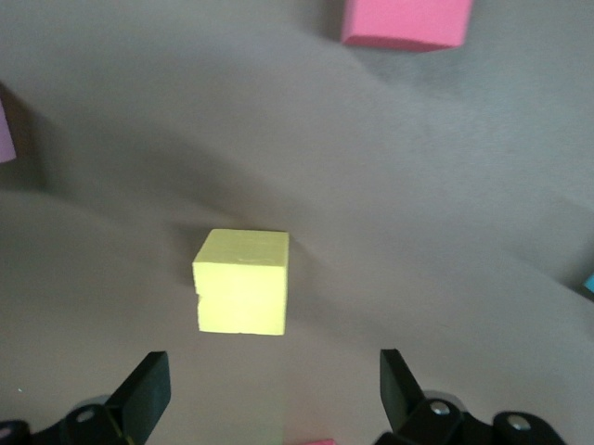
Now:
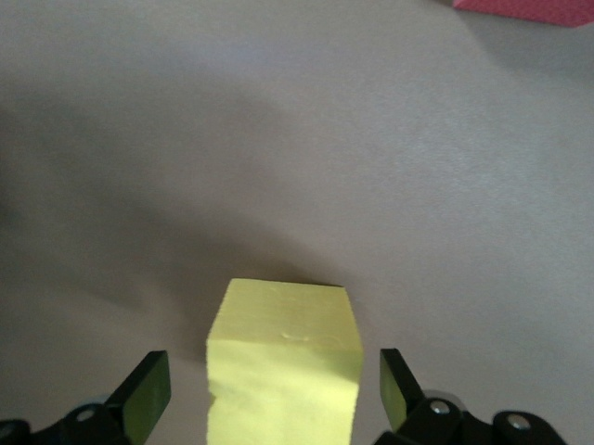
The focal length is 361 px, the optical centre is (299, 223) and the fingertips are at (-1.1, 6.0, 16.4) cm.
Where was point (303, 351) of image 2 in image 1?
[250, 268]
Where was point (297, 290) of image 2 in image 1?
[254, 234]
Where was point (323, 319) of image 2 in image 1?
[265, 250]
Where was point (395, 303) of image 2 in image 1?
[324, 242]
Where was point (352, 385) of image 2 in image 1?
[280, 287]
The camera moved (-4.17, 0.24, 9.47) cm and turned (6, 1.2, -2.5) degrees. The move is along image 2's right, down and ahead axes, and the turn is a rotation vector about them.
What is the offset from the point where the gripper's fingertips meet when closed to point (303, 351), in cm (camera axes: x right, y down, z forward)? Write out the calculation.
In image 1: (250, 268)
Lens distortion: small
With the camera's turn undone = (250, 268) rotated by (-6, -1.2, 2.5) degrees = (238, 305)
Shift in x = 238 - 303 = -65 px
Pixels from centre = 238 - 299 = -61 px
Depth = (focal length * move right - pixels from centre * move ahead) / shift = (361 * (-4.17) - (-61) * 9.47) / (-65) = (-1505.37 - (-577.67)) / (-65) = -927.7 / (-65) = 14.3 cm
Right of the camera = (x - centre x) * depth / focal length = (303 - 299) * 14.3 / 361 = 0.2 cm
Down from the camera = (y - centre y) * depth / focal length = (351 - 223) * 14.3 / 361 = 5.1 cm
Offset = (right, down, depth) - fingertips = (0.2, 5.1, 14.3) - (-1.1, 6.0, 16.4) = (1.3, -0.9, -2.1) cm
Between the fingers? maybe
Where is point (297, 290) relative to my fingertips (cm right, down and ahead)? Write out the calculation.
In image 1: (254, 234)
Lens distortion: small
With the camera's turn undone = (254, 234) rotated by (-6, -1.2, 2.5) degrees = (245, 270)
Shift in x = 245 - 297 = -52 px
Pixels from centre = 245 - 299 = -54 px
Depth = (focal length * move right - pixels from centre * move ahead) / shift = (361 * (-4.17) - (-54) * 9.47) / (-52) = (-1505.37 - (-511.38)) / (-52) = -993.99 / (-52) = 19.1 cm
Right of the camera = (x - centre x) * depth / focal length = (297 - 299) * 19.1 / 361 = -0.1 cm
Down from the camera = (y - centre y) * depth / focal length = (290 - 223) * 19.1 / 361 = 3.5 cm
Offset = (right, down, depth) - fingertips = (-0.1, 3.5, 19.1) - (-1.1, 6.0, 16.4) = (1.0, -2.5, 2.7) cm
Between the fingers? no
